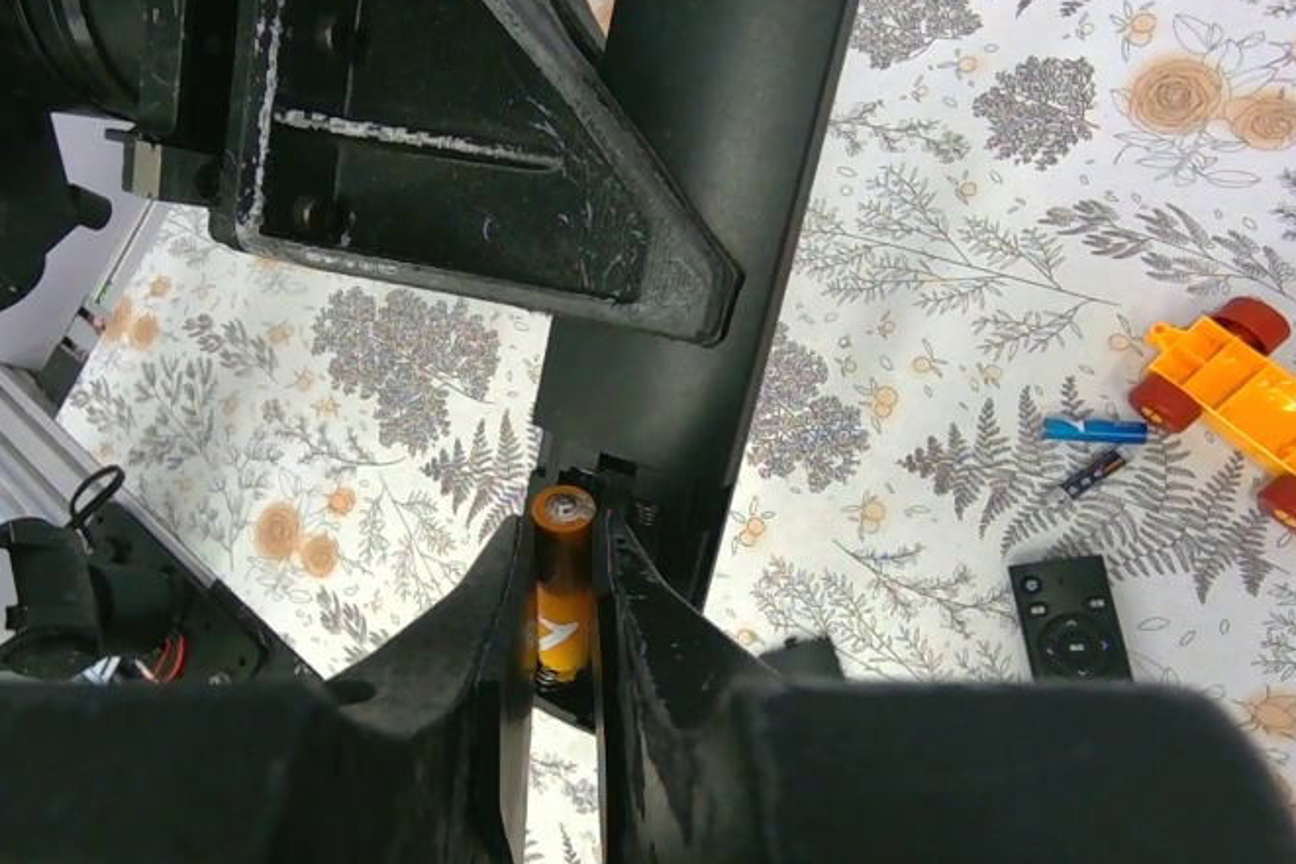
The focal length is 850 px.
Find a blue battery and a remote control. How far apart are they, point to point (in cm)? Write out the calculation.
Blue battery: pixel (1065, 430), depth ≈ 39.9 cm
Remote control: pixel (1065, 602), depth ≈ 38.2 cm
Difference in the image plane ≈ 7.9 cm
Depth difference = 39.9 − 38.2 = 1.7 cm
Distance = √(difference in the image plane² + depth difference²) = √(7.9² + 1.7²) = 8.1 cm
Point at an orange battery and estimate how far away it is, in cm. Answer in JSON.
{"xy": [563, 508], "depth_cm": 13.9}
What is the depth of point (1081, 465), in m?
0.401
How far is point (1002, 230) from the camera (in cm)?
43.4
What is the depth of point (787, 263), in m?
0.137
